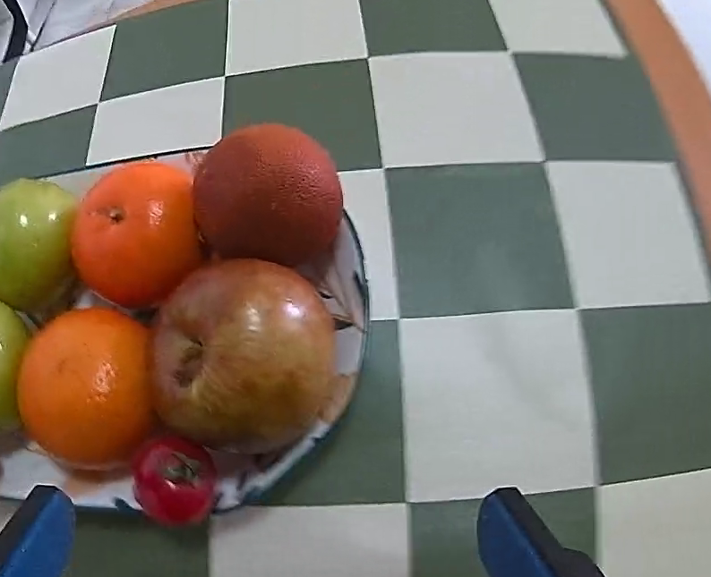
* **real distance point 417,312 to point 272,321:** 9 cm
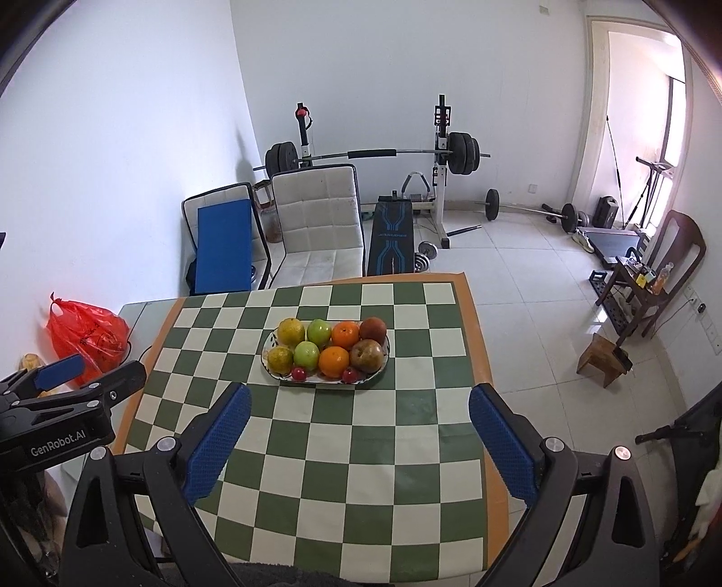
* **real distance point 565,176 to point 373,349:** 287 cm
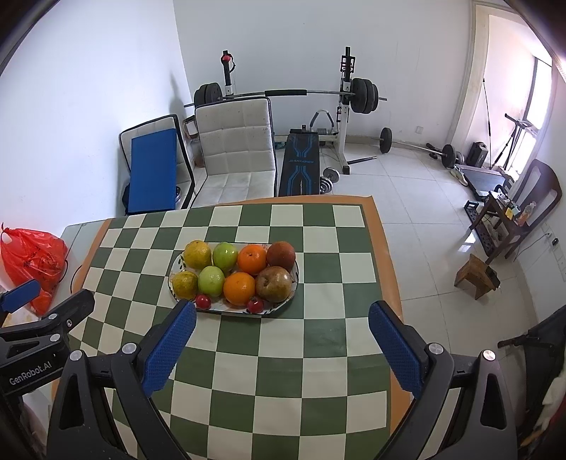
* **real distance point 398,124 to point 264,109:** 188 cm
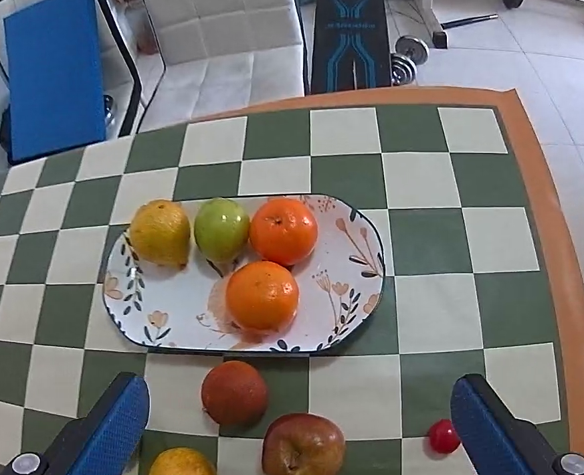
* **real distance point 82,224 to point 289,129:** 28 cm
